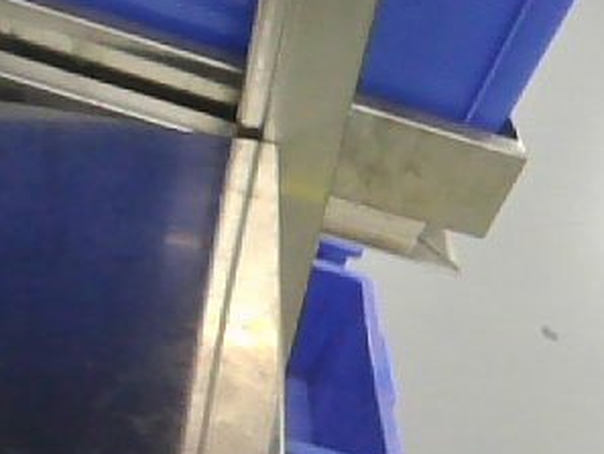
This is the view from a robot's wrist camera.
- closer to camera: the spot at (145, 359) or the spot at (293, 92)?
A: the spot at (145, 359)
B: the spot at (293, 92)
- A
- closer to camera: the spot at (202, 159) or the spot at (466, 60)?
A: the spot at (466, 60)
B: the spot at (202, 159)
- B
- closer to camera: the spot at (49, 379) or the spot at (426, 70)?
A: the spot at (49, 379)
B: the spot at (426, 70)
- A
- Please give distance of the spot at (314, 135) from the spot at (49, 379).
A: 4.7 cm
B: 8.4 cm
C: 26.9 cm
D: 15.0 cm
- C
